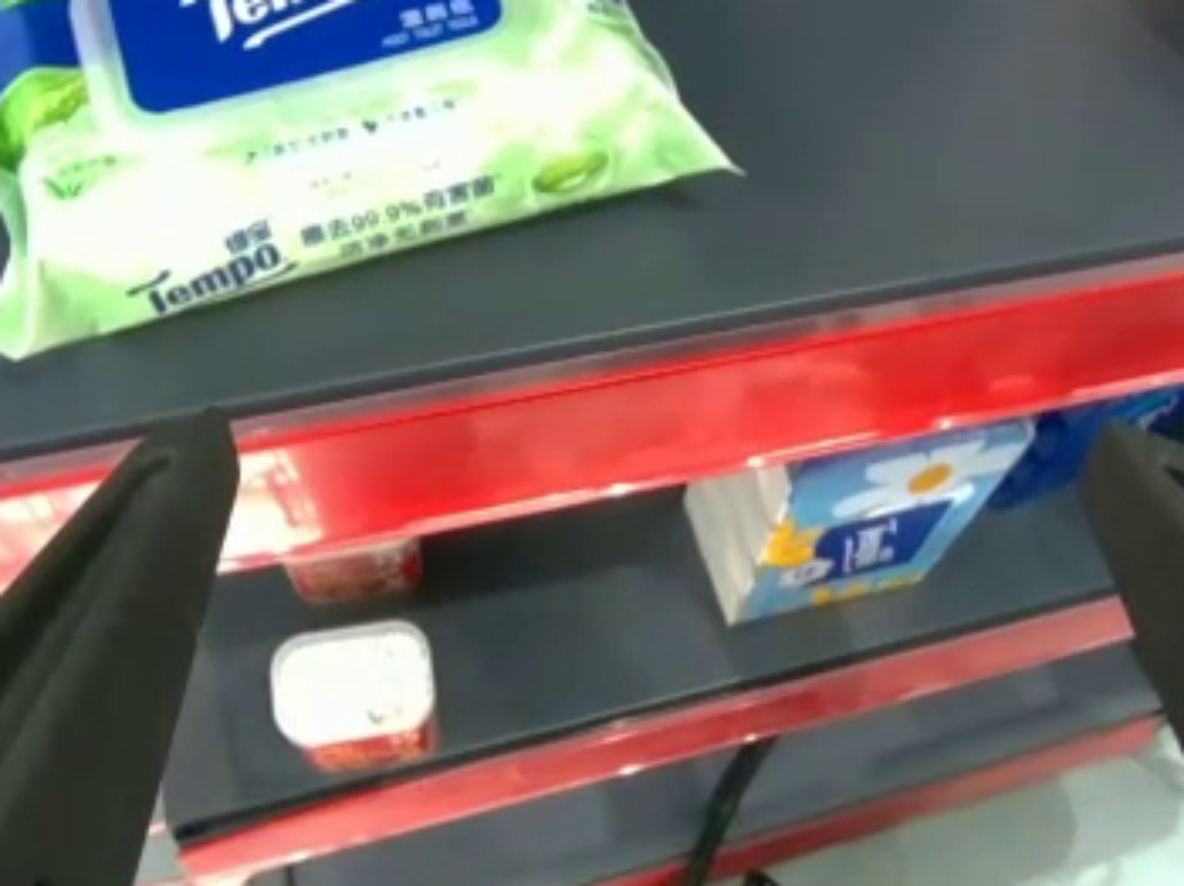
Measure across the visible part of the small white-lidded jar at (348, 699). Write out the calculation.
Actual size ≈ 8.4 cm
Endpoints: (277, 711), (434, 686)
Size in the image = √((434 - 277)² + (711 - 686)²) = 159 px
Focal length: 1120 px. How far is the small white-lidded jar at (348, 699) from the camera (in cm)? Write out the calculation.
Distance from the camera = focal length × actual size / size in the image = 1120 × 8.4 / 159 = 59.2 cm
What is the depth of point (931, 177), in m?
0.345
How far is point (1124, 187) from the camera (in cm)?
34.9
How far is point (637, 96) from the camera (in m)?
0.295
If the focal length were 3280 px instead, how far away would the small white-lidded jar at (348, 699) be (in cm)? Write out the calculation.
Distance from the camera = focal length × actual size / size in the image = 3280 × 8.4 / 159 = 173.3 cm
